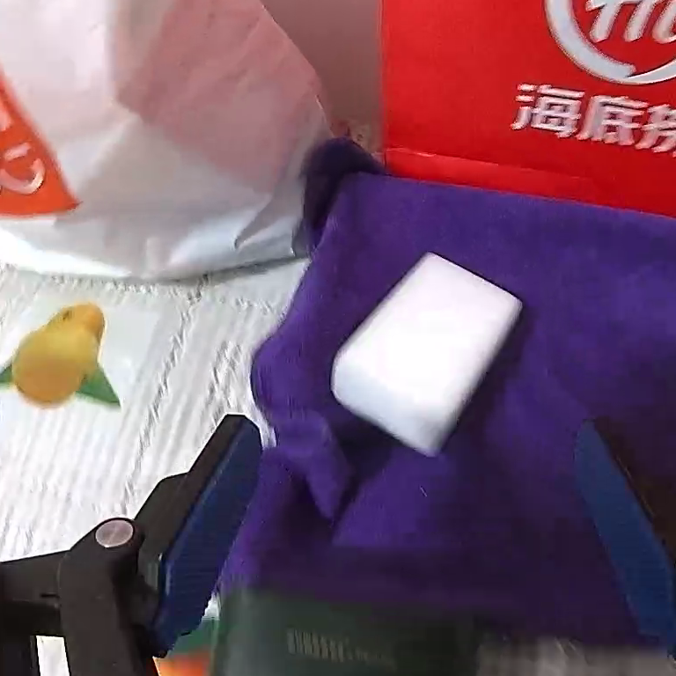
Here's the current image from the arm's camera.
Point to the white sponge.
column 426, row 349
